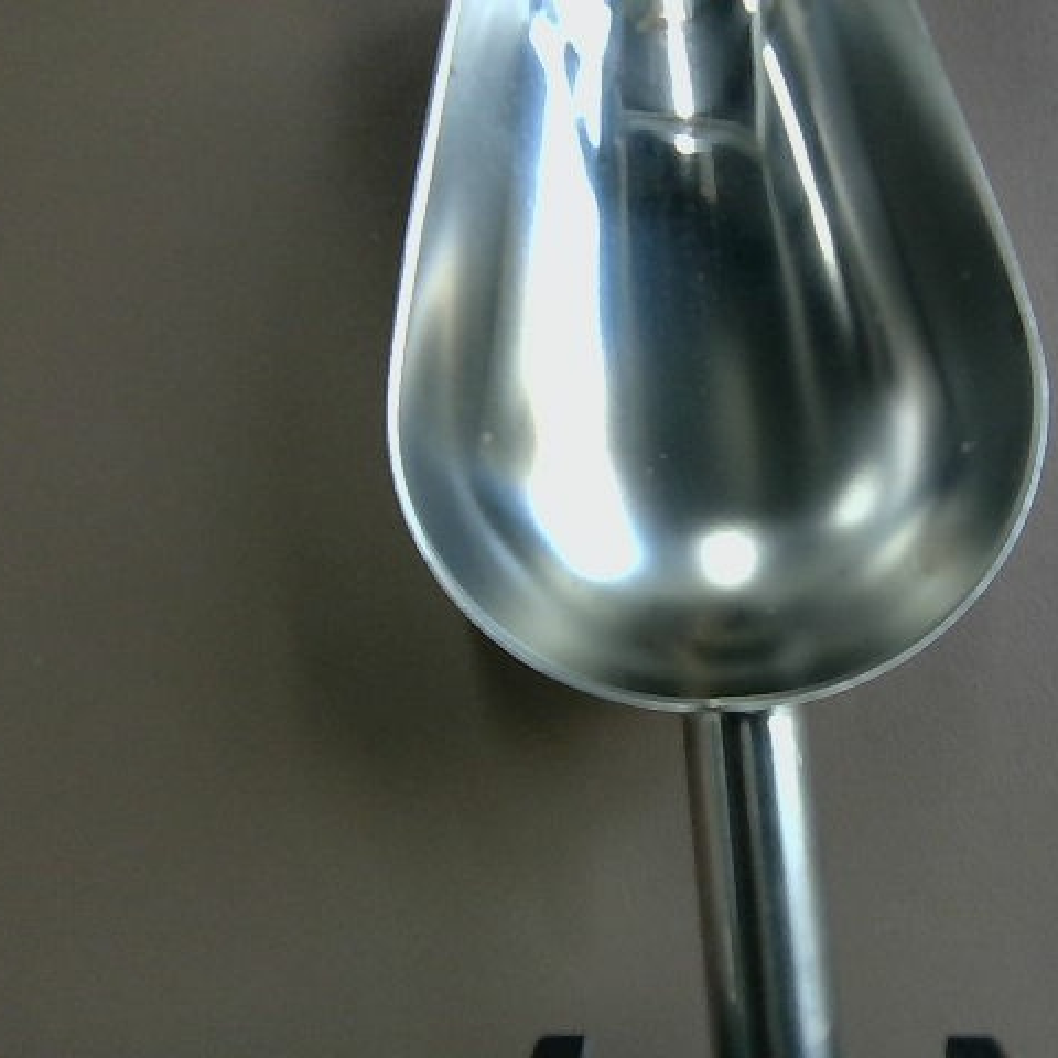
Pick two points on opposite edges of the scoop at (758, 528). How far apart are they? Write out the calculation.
Real span ~ 8.6 cm
Endpoints: (411, 528), (1019, 528)
Span in pixels = 1019 - 411 = 608 px
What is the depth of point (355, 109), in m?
0.19
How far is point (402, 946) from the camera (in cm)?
18.9
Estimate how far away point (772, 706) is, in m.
0.15
